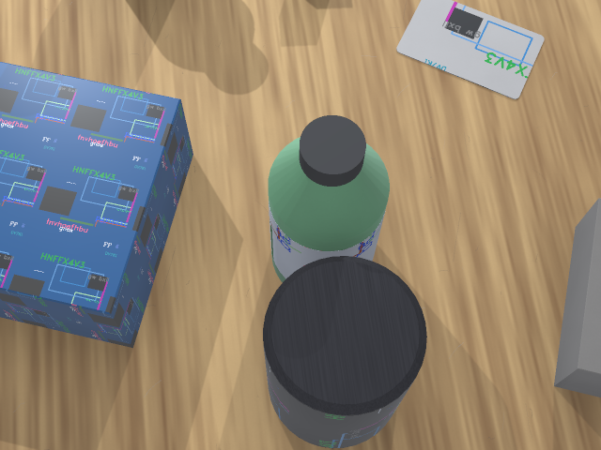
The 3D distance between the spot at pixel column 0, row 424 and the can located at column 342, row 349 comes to 21cm.
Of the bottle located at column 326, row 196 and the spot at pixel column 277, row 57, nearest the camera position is the bottle located at column 326, row 196.
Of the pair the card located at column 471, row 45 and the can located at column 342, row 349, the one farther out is the card.
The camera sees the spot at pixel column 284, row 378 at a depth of 38cm.
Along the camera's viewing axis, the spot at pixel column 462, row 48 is 57cm out.
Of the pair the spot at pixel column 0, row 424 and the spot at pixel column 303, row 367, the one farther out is the spot at pixel column 0, row 424.
